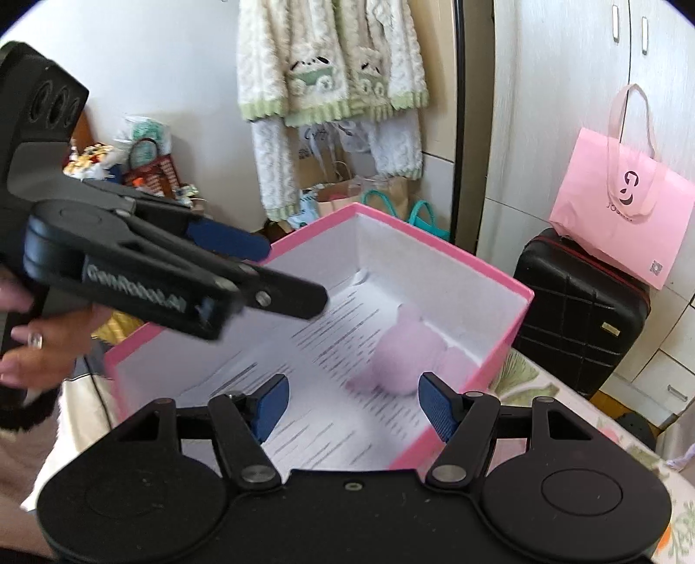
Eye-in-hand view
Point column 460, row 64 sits 48 centimeters from the camera.
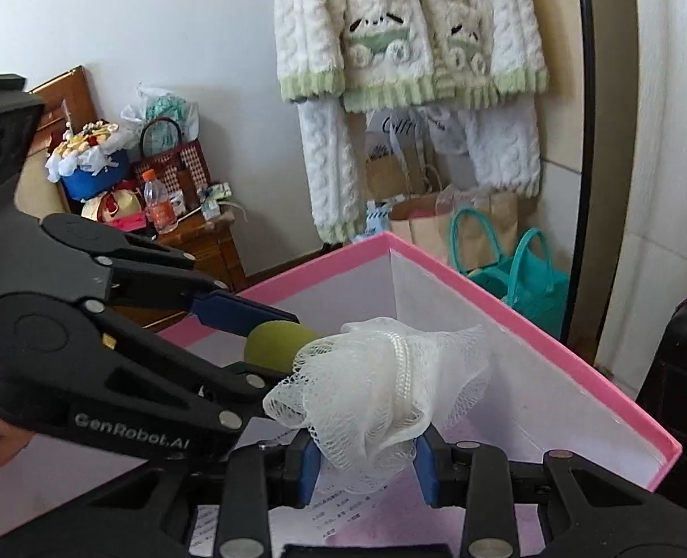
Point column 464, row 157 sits 122 centimeters from the camera.
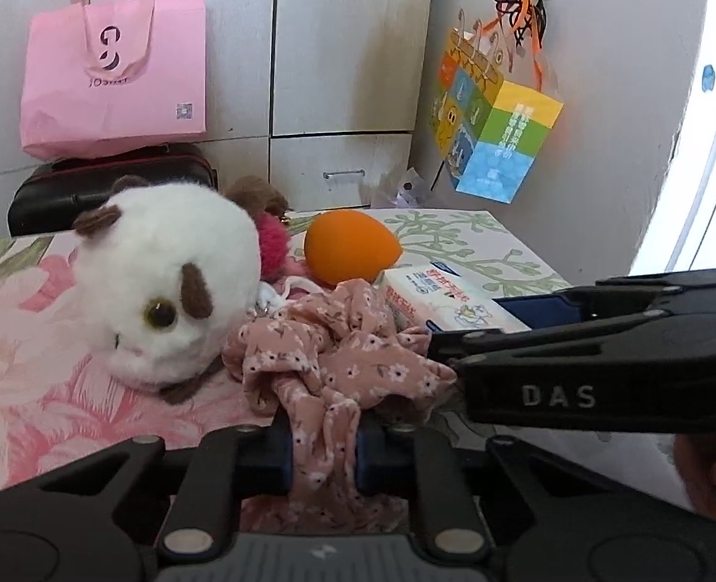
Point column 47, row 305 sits 20 centimeters from the camera.
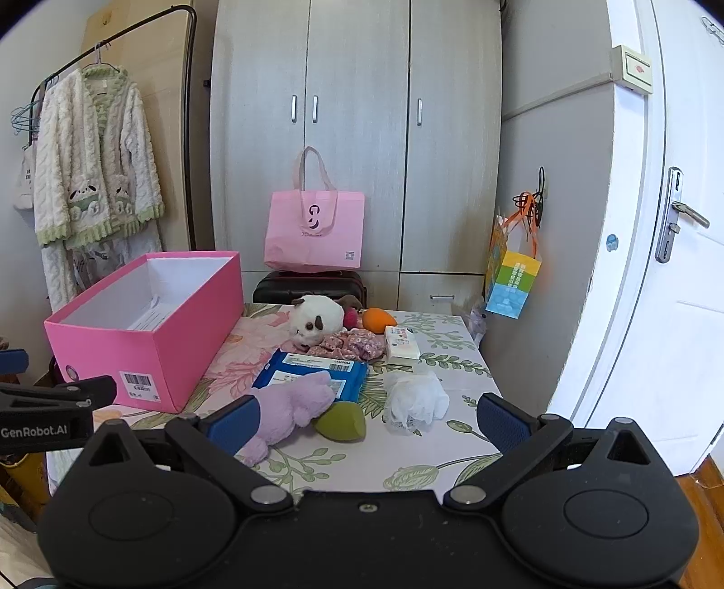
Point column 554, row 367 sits 73 centimeters from the camera.
